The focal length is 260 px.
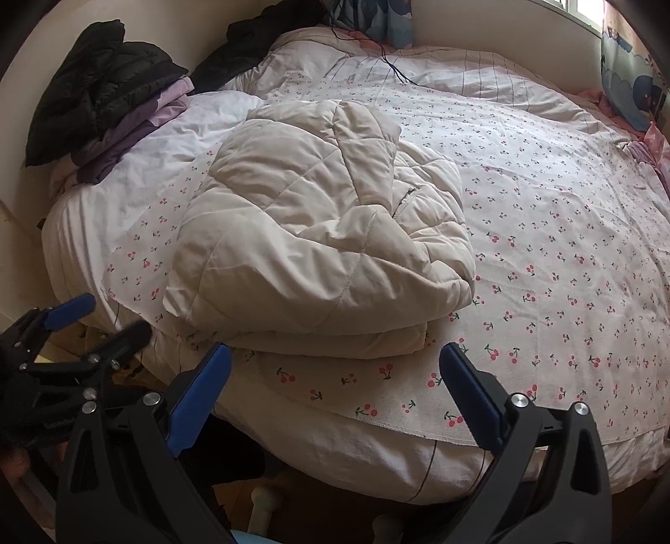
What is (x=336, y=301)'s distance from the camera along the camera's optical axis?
16.2cm

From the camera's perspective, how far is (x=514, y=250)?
27.4 cm

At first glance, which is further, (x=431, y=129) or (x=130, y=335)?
(x=431, y=129)

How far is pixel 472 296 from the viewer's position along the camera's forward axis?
0.201m

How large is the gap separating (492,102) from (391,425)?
2.653 feet

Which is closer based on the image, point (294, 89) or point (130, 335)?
point (130, 335)

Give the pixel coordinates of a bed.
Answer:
(565,234)

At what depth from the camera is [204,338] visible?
23.5 centimetres

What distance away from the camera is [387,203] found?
0.749ft

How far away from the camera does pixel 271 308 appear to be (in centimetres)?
16.9

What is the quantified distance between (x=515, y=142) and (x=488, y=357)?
47.0 cm

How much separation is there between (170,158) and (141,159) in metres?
0.068

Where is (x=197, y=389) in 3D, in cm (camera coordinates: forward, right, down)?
(7.6, -4.8, 4.1)

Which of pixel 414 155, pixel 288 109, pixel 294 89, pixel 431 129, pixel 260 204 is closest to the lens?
pixel 260 204

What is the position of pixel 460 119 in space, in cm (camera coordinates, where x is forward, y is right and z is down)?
(46.6, 29.9, -35.8)

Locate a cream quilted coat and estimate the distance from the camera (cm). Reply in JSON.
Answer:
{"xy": [317, 234], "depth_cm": 18.7}

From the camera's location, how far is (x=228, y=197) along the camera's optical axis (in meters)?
0.213

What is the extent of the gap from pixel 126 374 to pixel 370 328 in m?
0.825

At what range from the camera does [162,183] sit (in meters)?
0.383
